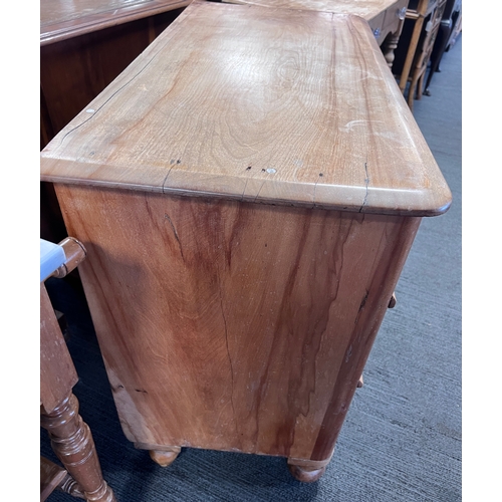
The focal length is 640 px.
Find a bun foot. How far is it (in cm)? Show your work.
Pixel: (306, 473)
Opposite edges: (289, 471), (322, 474)
Span in the image = sqrt((322 - 289)^2 + (474 - 471)^2) = 33 px
True span ≈ 7.5 cm
Depth = focal length * true span / span in the image = 640 * 7.5 / 33 = 145.5 cm
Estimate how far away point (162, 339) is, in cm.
119.0
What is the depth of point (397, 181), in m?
0.966
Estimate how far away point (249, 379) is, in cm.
125.0
